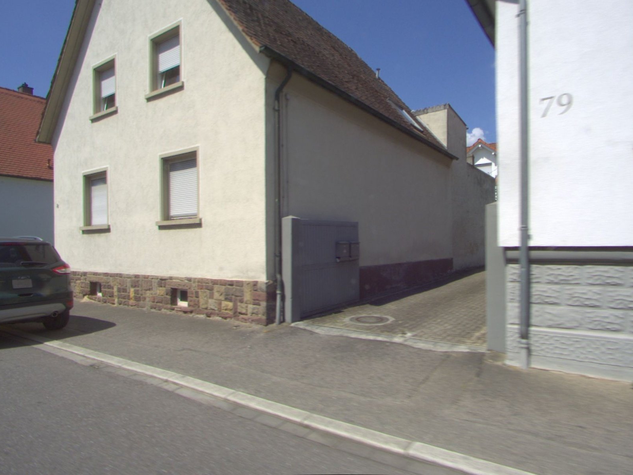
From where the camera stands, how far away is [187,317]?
26.8 feet

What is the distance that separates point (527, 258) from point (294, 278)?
3.97 metres

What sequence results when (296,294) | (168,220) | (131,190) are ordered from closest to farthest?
(296,294)
(168,220)
(131,190)

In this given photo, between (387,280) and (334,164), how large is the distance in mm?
3640

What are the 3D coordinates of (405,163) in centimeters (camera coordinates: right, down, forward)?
(271, -217, 1173)

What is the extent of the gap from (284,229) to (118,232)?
5.25 m

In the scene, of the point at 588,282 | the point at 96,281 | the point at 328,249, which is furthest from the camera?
the point at 96,281

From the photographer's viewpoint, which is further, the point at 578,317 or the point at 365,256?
the point at 365,256

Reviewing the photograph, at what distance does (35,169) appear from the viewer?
20225 mm

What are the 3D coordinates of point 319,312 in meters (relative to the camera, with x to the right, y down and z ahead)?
(0.06, 1.45, 7.78)

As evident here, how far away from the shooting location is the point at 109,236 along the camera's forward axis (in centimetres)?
1026

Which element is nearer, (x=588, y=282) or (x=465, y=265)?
(x=588, y=282)

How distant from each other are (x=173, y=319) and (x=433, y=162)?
9834 millimetres

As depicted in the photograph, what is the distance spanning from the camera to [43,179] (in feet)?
65.7

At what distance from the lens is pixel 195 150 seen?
8166 mm

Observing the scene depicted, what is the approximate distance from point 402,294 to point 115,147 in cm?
821

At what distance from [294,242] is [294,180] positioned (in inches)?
50.1

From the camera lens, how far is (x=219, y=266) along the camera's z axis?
7742 mm

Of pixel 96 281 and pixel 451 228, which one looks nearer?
pixel 96 281

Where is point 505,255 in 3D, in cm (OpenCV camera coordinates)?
(243, 23, 485)

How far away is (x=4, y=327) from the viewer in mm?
7899

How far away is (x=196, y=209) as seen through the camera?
8.48m

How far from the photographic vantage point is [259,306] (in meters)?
7.01
